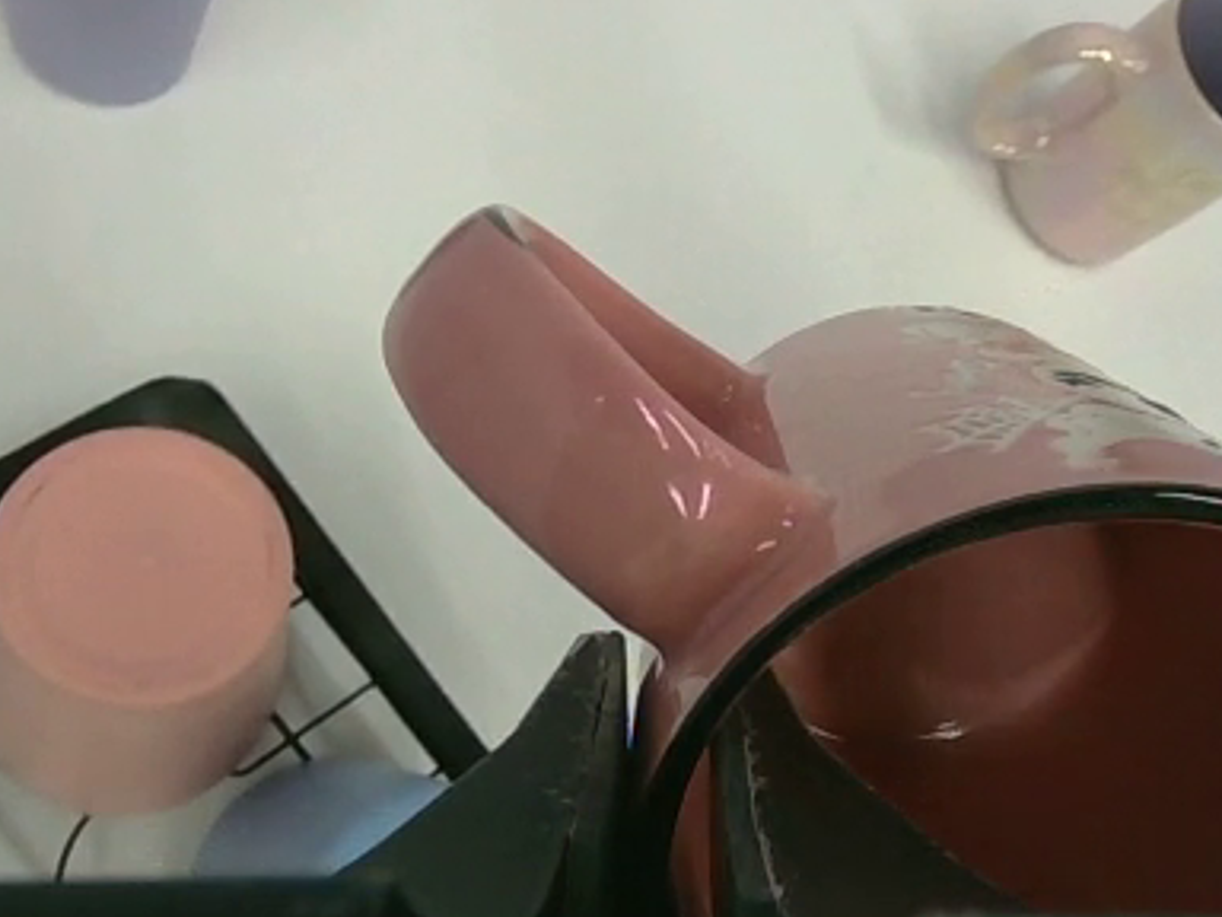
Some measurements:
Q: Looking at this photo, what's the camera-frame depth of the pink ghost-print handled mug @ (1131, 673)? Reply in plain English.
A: 16.2 cm or so.
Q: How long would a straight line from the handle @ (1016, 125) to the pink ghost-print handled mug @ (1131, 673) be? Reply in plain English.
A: Looks like 46.3 cm.
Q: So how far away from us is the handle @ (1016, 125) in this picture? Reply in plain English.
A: It's 56.8 cm away.
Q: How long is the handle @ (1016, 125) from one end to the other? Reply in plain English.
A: It comes to about 7.9 cm.
